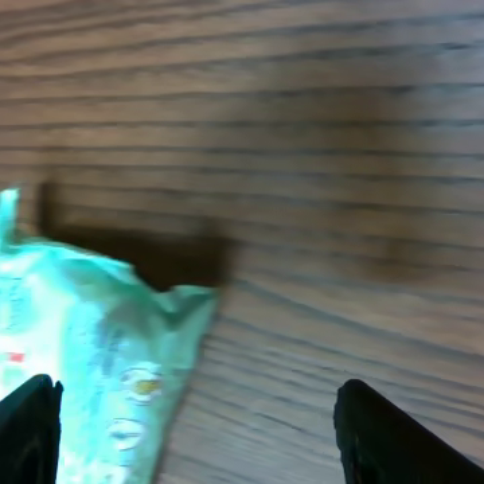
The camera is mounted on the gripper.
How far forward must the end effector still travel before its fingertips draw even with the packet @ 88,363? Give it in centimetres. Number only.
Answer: 2.1
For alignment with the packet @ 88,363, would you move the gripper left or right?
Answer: left
